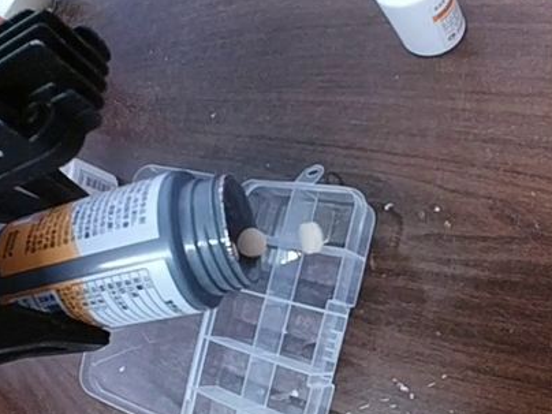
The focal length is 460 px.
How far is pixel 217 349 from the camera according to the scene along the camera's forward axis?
0.218 metres

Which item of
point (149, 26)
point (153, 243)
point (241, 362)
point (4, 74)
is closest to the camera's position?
point (4, 74)

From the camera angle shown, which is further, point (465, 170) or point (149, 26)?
point (149, 26)

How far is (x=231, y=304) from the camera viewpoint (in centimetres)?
22.1

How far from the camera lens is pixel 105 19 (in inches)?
16.59

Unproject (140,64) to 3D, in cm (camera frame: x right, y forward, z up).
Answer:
(-10.9, 34.8, 11.3)

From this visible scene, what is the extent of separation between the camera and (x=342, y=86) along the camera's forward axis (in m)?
0.227

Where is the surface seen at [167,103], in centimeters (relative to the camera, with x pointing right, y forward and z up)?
(-7.4, 30.7, 7.1)

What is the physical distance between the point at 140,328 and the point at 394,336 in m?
0.151

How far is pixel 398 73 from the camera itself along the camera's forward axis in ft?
0.693

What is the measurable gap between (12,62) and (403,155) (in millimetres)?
160

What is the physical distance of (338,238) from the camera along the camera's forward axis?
0.198 meters

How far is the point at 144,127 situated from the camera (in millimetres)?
314

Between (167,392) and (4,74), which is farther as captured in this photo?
(167,392)

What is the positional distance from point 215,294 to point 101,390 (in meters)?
0.160

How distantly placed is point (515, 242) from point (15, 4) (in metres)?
0.590

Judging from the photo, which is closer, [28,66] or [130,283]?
[28,66]

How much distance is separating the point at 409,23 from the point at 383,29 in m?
0.041

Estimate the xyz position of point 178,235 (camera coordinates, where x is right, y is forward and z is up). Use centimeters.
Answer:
(-3.1, 14.5, -0.9)

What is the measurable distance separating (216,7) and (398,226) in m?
0.219

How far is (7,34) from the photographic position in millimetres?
80

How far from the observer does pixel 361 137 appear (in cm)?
21.1

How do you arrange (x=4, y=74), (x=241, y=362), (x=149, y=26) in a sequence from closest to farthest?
(x=4, y=74), (x=241, y=362), (x=149, y=26)
